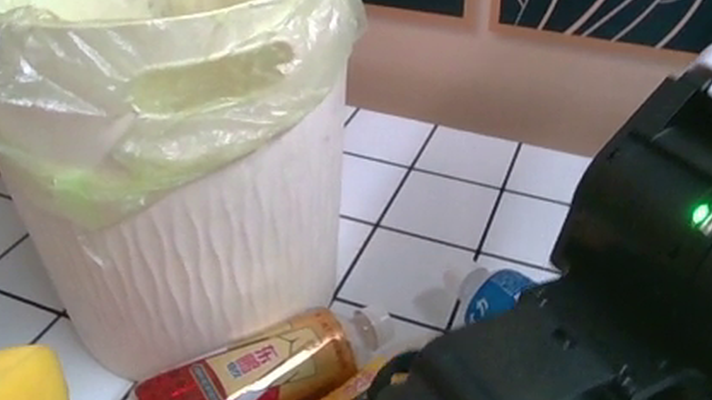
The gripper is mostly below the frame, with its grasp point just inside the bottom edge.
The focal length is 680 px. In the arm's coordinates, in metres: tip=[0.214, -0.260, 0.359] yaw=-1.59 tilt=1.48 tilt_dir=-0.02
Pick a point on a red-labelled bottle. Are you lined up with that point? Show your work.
Red-labelled bottle: at (246, 378)
Spot straight below the gripper: below the picture
Error right in the picture ~ -0.093 m
Error up in the picture ~ 0.222 m
Picture right, in the arm's axes = (cos(yaw), sin(yaw)) = (cos(-1.59), sin(-1.59)) = (-0.019, -1.000)
Picture up, in the arm's axes = (-sin(yaw), cos(yaw)) = (1.000, -0.019)
Move = error right * picture right + error up * picture up = -0.093 * (-0.019, -1.000) + 0.222 * (1.000, -0.019) = (0.224, 0.089) m
Target = tip + move = (0.214, -0.260) + (0.224, 0.089) = (0.438, -0.171) m
Length of the move = sqrt(0.224**2 + 0.089**2) = 0.241 m
Lined up (within 0.02 m)? 0.241 >= 0.02, so no
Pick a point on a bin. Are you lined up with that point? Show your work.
Bin: at (188, 236)
Spot straight below the gripper: below the picture
Error right in the picture ~ -0.124 m
Error up in the picture ~ 0.253 m
Picture right, in the arm's axes = (cos(yaw), sin(yaw)) = (cos(-1.59), sin(-1.59)) = (-0.019, -1.000)
Picture up, in the arm's axes = (-sin(yaw), cos(yaw)) = (1.000, -0.019)
Move = error right * picture right + error up * picture up = -0.124 * (-0.019, -1.000) + 0.253 * (1.000, -0.019) = (0.255, 0.119) m
Target = tip + move = (0.214, -0.260) + (0.255, 0.119) = (0.469, -0.141) m
Length of the move = sqrt(0.255**2 + 0.119**2) = 0.281 m
Lined up (within 0.02 m)? 0.281 >= 0.02, so no
